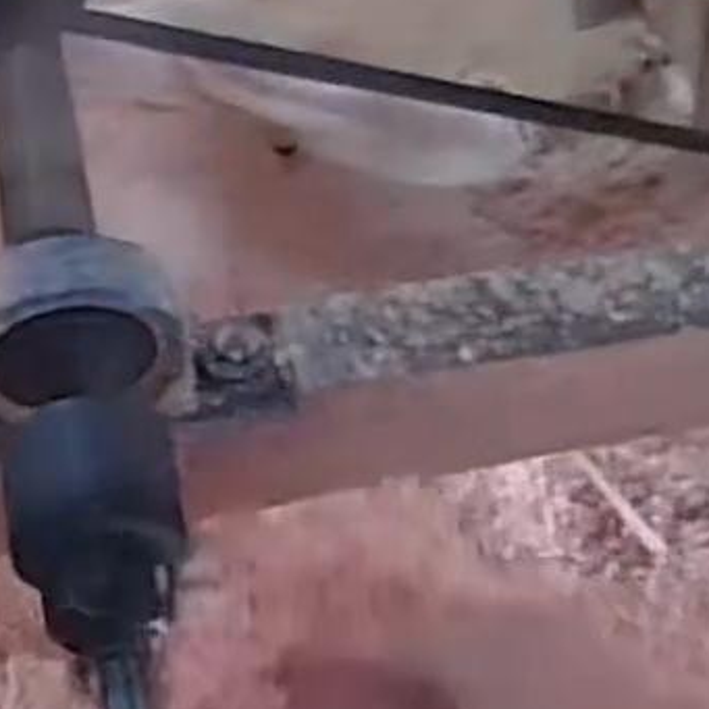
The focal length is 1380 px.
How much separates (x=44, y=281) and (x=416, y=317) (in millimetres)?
171

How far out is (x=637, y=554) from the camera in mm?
1194

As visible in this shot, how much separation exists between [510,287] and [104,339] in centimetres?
18.6

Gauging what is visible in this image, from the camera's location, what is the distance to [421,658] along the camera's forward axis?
0.456m

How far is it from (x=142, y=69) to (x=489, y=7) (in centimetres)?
53.2

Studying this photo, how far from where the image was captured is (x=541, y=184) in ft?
4.844

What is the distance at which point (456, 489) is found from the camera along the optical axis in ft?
3.814

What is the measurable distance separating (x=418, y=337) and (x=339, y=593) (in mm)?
131

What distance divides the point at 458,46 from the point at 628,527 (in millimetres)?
650

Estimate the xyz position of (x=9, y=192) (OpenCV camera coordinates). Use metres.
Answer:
(-0.146, -0.069, 0.575)

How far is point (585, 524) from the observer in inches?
47.61

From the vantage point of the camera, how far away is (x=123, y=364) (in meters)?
0.523

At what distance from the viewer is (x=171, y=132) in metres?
1.204

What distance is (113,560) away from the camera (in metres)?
0.481

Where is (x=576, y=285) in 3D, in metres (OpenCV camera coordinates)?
(0.094, -0.030, 0.613)

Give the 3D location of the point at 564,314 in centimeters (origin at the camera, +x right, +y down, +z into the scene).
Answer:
(8.8, -1.7, 60.7)

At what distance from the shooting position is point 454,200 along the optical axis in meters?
1.481
